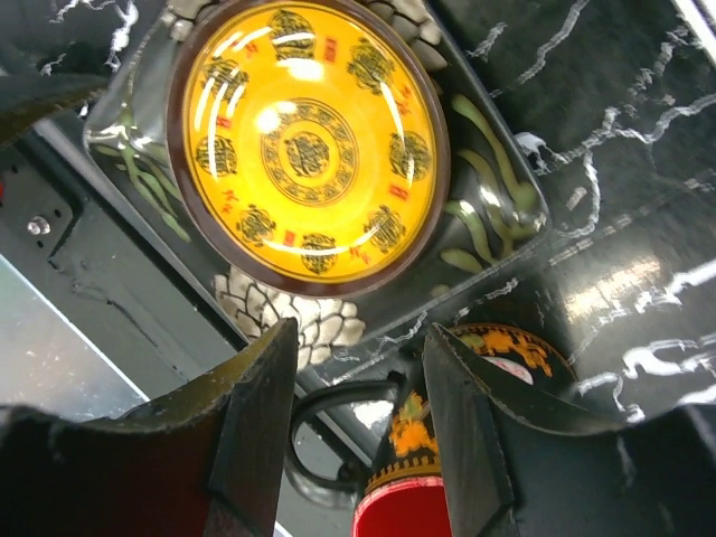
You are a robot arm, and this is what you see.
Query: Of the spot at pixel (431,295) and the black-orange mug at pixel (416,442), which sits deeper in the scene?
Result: spot at pixel (431,295)
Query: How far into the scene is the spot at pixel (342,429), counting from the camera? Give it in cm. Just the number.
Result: 33.2
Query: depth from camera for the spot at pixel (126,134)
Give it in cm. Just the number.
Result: 24.3
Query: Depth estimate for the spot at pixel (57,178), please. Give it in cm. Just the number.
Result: 30.3
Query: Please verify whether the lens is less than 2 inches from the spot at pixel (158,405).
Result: no
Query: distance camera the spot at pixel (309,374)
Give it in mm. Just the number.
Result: 315
